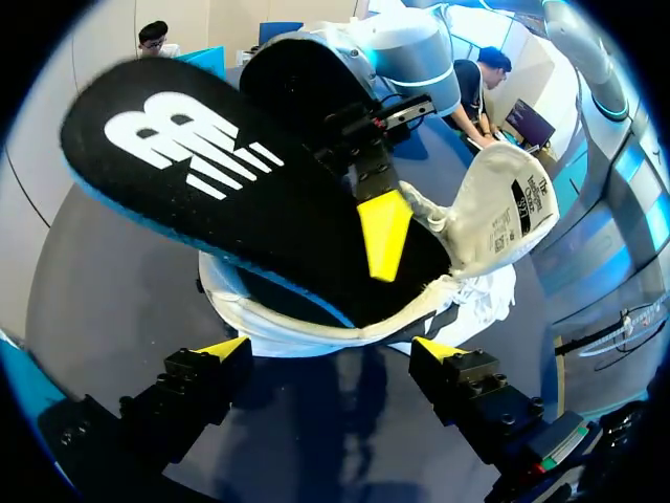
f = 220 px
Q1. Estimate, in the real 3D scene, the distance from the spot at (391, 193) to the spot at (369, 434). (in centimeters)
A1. Approximately 18.6cm.

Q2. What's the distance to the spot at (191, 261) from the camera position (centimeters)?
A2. Approximately 19.3cm.

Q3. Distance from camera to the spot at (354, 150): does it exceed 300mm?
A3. No.

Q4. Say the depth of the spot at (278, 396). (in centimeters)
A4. Approximately 15.0cm.

